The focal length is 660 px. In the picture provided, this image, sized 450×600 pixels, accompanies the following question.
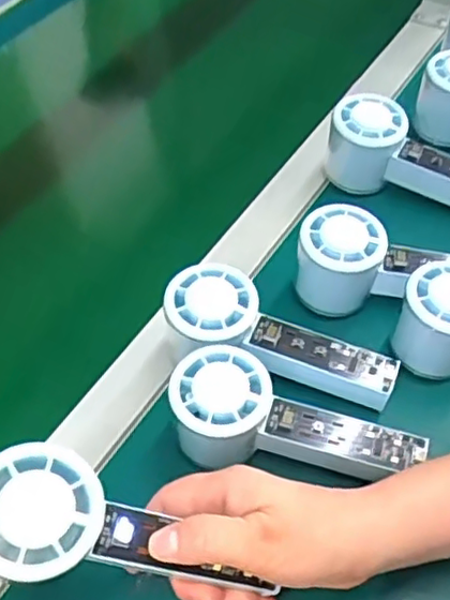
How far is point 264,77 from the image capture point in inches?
53.13

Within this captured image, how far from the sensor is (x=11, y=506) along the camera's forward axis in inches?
11.32

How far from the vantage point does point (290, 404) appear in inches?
15.10

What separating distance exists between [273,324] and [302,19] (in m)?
0.84

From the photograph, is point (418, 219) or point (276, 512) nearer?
point (276, 512)

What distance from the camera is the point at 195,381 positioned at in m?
0.38

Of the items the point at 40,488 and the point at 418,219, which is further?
the point at 418,219

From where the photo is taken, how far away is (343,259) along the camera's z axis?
0.43 m

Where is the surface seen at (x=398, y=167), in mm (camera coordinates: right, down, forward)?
(135, -103, 514)

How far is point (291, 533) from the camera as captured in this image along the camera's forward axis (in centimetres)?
29.9

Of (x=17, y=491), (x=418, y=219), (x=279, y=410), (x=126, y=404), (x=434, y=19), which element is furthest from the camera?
(x=434, y=19)

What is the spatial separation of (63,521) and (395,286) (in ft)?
0.89

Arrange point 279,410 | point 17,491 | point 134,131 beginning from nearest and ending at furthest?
1. point 17,491
2. point 279,410
3. point 134,131

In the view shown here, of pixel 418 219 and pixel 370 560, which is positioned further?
pixel 418 219

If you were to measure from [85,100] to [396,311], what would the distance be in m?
1.34

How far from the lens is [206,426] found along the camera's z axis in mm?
362

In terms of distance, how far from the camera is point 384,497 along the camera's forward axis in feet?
1.05

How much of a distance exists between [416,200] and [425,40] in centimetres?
26.4

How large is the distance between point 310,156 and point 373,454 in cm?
28.5

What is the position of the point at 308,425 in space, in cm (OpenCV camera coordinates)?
(4.8, 7.3, 37.8)

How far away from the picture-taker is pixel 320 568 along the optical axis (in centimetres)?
29.9

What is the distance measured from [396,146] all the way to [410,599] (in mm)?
321

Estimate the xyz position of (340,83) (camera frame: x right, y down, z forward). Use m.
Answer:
(0.228, -0.426, 1.318)
